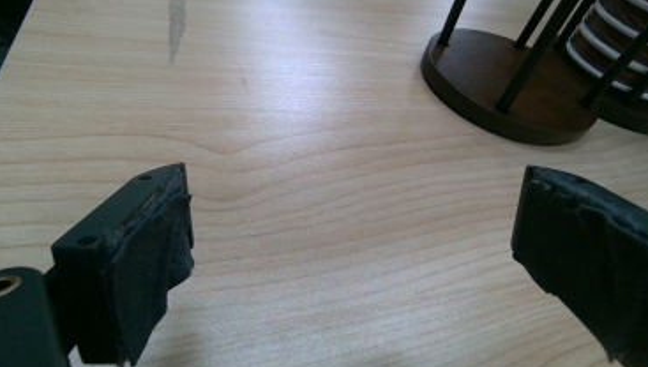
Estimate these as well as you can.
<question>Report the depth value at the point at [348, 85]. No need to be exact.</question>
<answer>about 21 cm</answer>
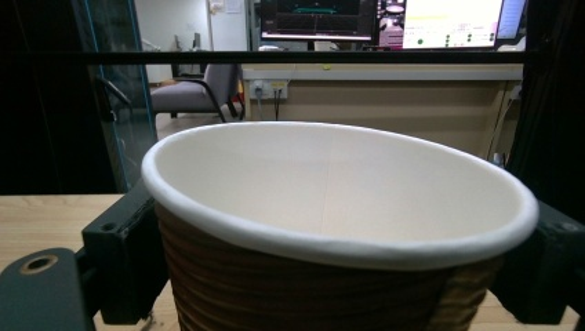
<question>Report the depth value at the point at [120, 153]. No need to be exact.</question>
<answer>about 139 cm</answer>
